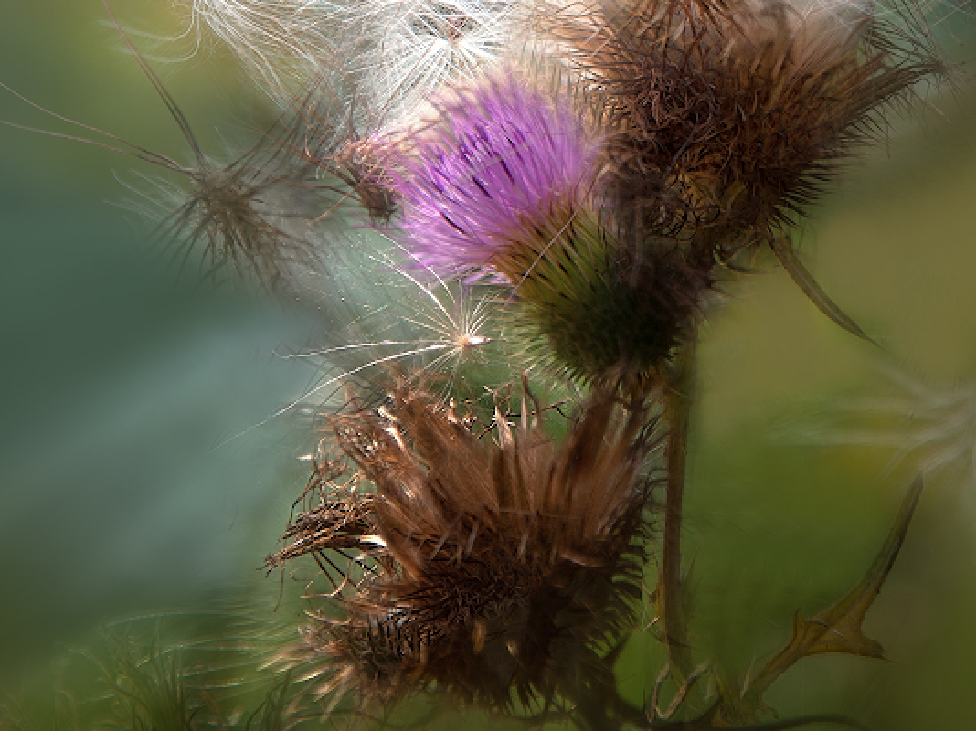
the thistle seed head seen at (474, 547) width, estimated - 0.03m
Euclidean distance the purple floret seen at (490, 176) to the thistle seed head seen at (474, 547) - 0.03m
